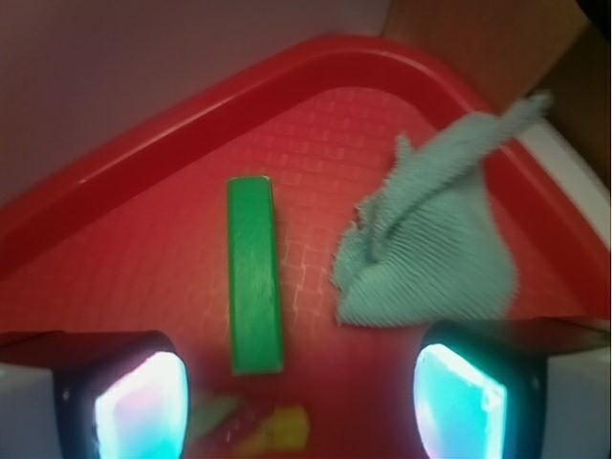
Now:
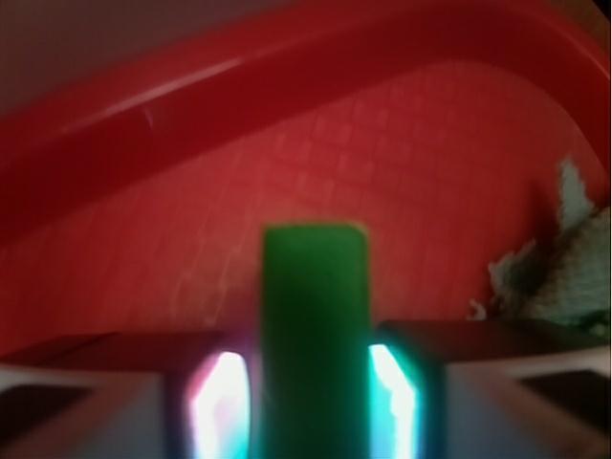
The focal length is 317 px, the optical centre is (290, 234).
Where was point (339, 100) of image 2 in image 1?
[265, 123]
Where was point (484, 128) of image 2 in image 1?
[354, 125]
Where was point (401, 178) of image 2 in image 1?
[303, 160]
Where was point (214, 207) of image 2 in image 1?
[202, 188]
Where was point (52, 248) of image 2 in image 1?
[120, 219]
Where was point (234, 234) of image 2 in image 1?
[213, 201]
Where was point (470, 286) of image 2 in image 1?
[350, 215]
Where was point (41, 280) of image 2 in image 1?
[116, 235]
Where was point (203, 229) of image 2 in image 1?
[197, 200]
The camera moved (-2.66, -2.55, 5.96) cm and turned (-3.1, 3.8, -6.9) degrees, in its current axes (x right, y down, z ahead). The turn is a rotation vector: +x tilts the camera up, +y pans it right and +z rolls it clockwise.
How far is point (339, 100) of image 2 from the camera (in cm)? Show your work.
Match in image 1: (265, 123)
Lens distortion: small
Corrected for the turn = (265, 123) rotated by (3.1, -3.8, 6.9) degrees = (258, 99)
Disparity in x = 258 - 339 = -81 px
Pixels from centre = 258 - 290 = -32 px
Depth = (focal length * move right - pixels from centre * move ahead) / disparity = (317 * (-2.66) - (-32) * 5.96) / (-81) = (-843.22 - (-190.72)) / (-81) = -652.5 / (-81) = 8.1 cm
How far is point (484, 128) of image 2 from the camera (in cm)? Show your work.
Match in image 1: (354, 125)
Lens distortion: too large to triangulate
Depth ~ 8.3 cm
